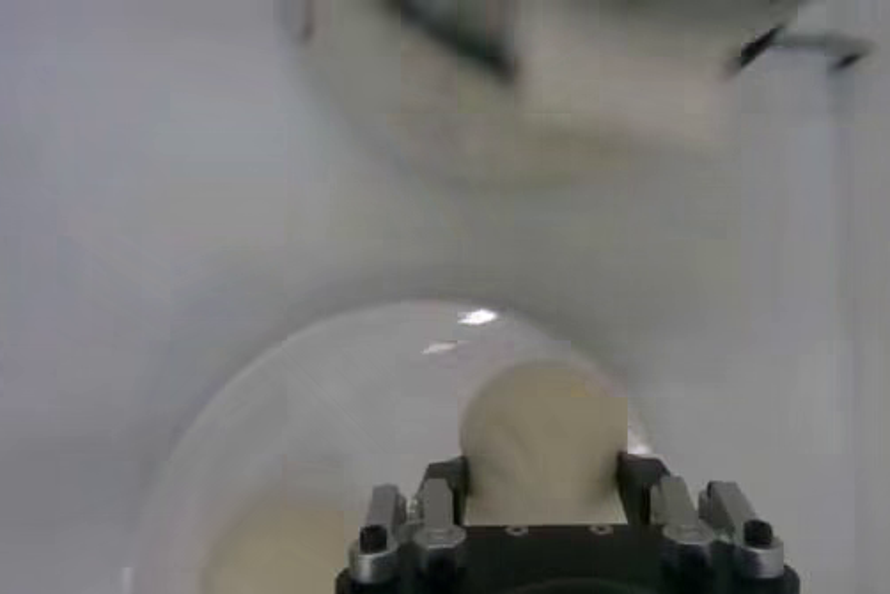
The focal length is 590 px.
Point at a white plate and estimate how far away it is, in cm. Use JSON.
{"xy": [330, 422], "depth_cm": 33.8}
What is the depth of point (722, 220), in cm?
44.3
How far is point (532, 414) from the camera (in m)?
0.234
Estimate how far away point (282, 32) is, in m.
0.352
